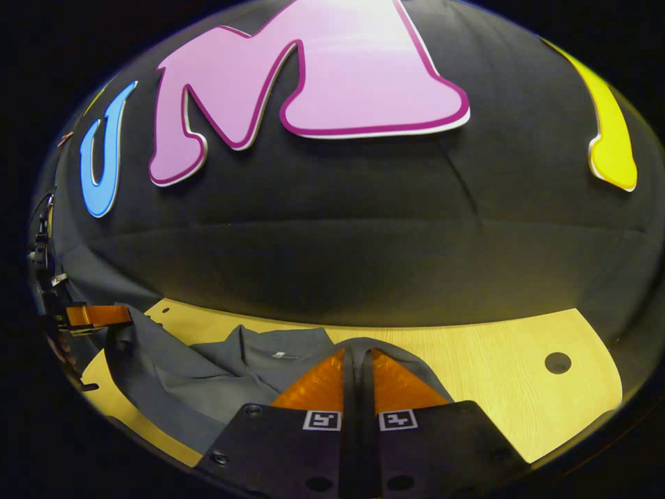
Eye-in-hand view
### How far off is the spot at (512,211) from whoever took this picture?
The spot at (512,211) appears at a camera distance of 16.4cm.

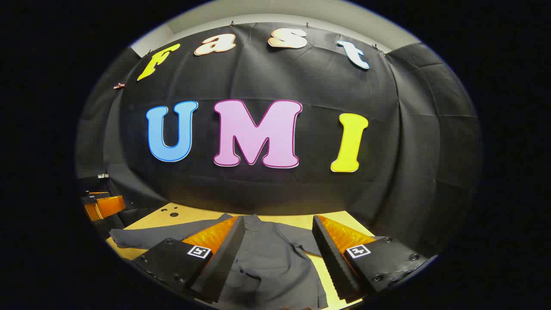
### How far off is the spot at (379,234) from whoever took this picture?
The spot at (379,234) appears at a camera distance of 59.4cm.

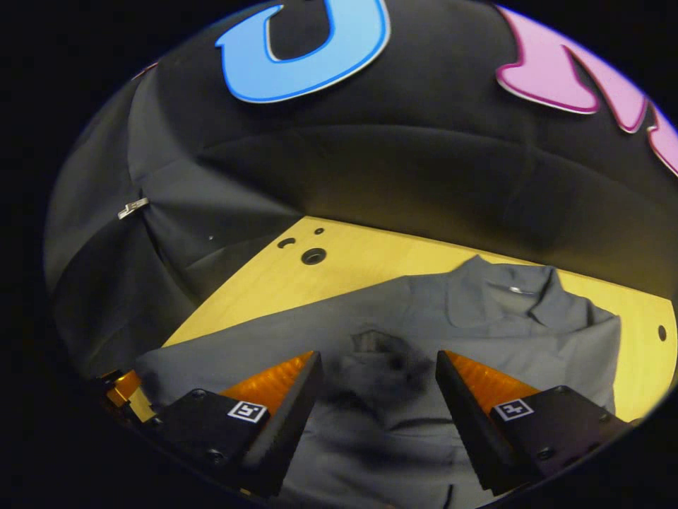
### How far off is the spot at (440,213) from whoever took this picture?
The spot at (440,213) appears at a camera distance of 34.5cm.

